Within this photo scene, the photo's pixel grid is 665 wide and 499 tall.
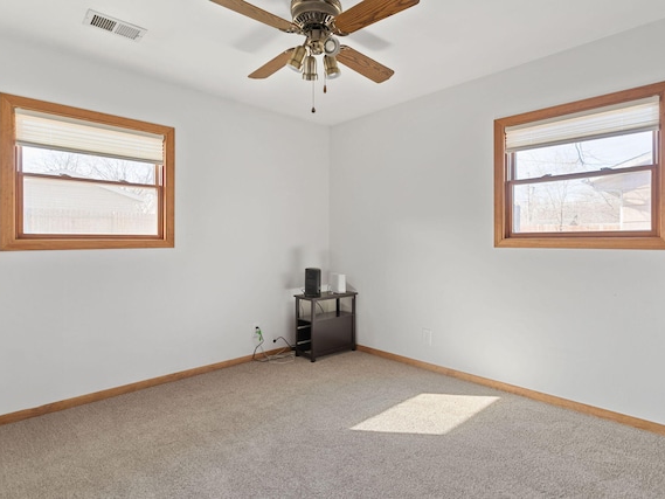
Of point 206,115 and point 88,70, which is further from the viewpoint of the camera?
point 206,115

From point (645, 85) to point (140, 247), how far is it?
3847mm

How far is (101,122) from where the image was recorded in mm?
3129

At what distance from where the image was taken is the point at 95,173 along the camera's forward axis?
10.5ft

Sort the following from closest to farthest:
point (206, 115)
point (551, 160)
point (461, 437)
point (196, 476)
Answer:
point (196, 476) < point (461, 437) < point (551, 160) < point (206, 115)

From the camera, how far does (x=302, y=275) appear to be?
4549 mm

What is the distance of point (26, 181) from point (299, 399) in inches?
99.7

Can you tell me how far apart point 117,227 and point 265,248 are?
1.41m

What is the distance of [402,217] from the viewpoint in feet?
13.2

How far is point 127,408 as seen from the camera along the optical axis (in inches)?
116

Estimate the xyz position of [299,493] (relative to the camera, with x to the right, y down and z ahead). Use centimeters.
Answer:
(-16, 118, 193)

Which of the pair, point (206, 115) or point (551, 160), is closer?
point (551, 160)

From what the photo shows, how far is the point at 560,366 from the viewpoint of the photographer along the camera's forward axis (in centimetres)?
291

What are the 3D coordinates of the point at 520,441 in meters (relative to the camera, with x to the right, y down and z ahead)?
(1.15, 1.17, 2.40)

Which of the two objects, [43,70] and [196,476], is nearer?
[196,476]

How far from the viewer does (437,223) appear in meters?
3.71

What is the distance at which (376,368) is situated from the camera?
382cm

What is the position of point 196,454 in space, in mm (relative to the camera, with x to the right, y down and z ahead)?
(-775, 1172, 2302)

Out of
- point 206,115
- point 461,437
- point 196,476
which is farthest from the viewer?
point 206,115

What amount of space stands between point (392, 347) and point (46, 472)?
9.59 ft

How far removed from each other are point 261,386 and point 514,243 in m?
2.40

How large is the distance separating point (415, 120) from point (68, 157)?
2980 millimetres

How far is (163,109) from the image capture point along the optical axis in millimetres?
3468
